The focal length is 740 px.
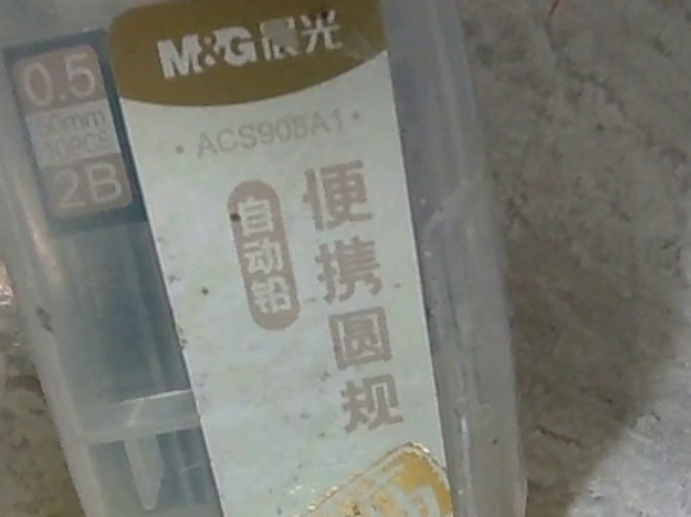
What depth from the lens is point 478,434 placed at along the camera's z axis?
3.10 inches

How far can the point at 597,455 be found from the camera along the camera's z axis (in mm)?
93

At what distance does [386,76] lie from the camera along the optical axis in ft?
0.223

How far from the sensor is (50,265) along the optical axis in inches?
2.76

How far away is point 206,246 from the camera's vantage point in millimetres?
69

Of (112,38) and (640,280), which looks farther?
(640,280)

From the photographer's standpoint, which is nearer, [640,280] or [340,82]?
[340,82]

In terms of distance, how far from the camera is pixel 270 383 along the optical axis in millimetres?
72

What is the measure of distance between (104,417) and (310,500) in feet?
0.074

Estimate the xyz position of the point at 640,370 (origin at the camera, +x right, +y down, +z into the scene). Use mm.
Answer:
(36, 14, 91)

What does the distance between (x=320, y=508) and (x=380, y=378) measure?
0.050 feet

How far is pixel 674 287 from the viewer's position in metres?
0.088

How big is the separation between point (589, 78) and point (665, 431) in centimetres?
4.5

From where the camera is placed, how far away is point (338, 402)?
7.3cm

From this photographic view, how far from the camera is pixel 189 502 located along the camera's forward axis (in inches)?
2.92

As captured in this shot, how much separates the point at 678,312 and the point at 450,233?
3.3 centimetres

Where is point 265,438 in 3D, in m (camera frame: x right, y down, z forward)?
(-0.008, 0.018, 0.073)

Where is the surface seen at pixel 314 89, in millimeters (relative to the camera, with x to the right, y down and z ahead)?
(-3, -15, 67)

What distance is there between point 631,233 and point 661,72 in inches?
0.70

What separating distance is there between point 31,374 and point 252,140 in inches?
1.59
